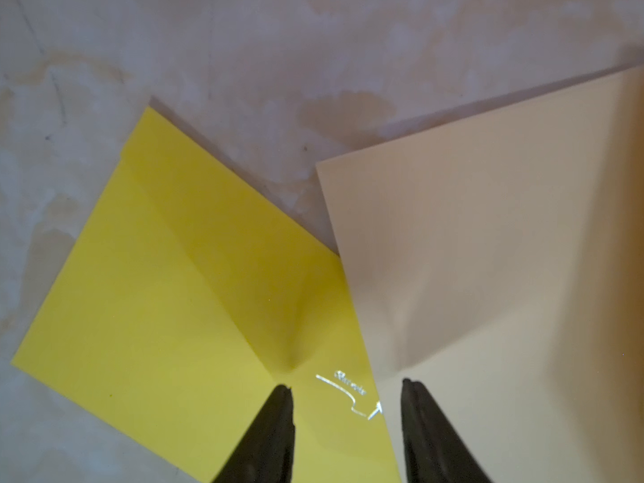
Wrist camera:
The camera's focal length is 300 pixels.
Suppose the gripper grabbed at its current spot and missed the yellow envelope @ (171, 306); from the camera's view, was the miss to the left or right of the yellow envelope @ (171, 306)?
Right.
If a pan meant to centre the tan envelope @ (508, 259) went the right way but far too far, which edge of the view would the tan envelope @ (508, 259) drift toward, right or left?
Left.
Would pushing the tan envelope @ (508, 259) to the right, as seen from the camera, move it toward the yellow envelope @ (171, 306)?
No.
